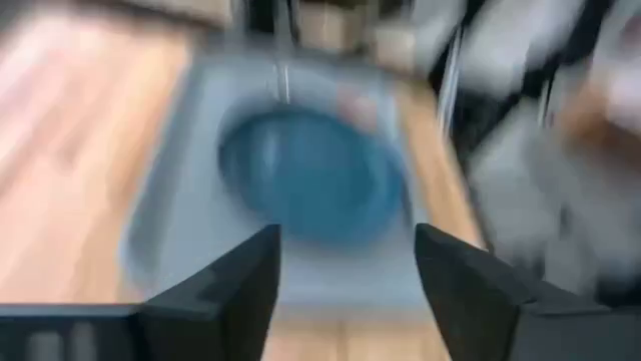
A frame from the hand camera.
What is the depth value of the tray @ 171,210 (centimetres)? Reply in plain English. From where the picture was taken, the tray @ 171,210 is about 37.9 cm away.
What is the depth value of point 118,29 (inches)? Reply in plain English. The camera sees point 118,29 at a depth of 22.3 in.
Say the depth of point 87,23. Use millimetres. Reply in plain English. Point 87,23 is at a depth of 551 mm.
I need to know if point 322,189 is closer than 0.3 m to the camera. No.
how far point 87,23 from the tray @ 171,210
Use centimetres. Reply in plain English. The straight-line distance between point 87,23 and the tray @ 171,210 is 41.7 cm.
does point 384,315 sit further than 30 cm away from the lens Yes.
